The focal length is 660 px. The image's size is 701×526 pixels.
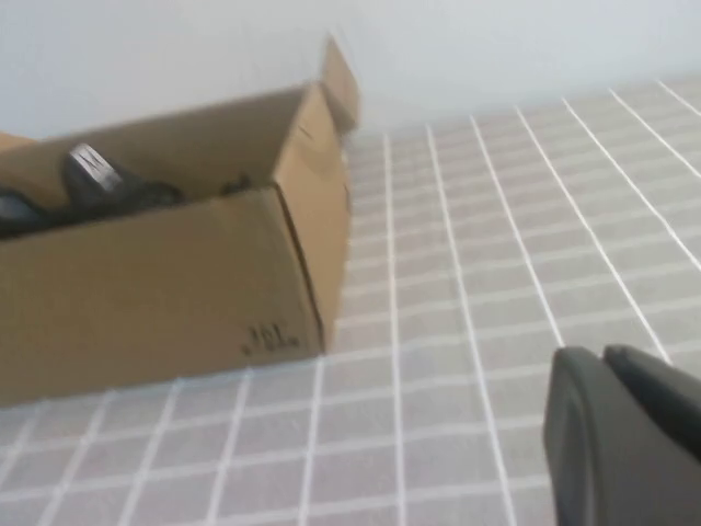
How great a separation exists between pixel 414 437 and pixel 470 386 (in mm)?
47

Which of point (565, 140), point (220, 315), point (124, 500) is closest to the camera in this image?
point (124, 500)

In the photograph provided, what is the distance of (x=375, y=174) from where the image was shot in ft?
2.153

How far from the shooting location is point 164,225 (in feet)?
1.255

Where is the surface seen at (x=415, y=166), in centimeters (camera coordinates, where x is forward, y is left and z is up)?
(65.2, -7.4, 10.4)

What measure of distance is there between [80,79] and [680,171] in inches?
22.70

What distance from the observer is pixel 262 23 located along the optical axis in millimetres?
658

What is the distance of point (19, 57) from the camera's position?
2.236ft

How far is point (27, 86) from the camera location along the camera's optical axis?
27.44 inches

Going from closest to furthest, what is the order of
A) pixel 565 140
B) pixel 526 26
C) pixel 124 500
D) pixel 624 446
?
pixel 624 446, pixel 124 500, pixel 565 140, pixel 526 26

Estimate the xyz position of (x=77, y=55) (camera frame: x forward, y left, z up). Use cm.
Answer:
(67.8, 26.9, 22.0)

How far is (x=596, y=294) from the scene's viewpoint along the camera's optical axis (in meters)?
0.411

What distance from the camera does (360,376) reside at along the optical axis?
0.394 metres

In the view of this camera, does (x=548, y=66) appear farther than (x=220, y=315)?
Yes

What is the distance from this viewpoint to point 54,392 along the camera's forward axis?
1.476 feet

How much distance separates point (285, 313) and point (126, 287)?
99 mm

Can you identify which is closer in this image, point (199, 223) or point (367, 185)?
point (199, 223)

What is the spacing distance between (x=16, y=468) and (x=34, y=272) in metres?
0.117

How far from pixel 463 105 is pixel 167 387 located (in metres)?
0.457

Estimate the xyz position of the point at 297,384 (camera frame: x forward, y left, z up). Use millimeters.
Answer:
(402, 27, -69)

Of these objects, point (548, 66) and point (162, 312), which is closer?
point (162, 312)

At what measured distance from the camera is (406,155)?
683 mm

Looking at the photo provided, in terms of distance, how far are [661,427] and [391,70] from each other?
2.137 feet
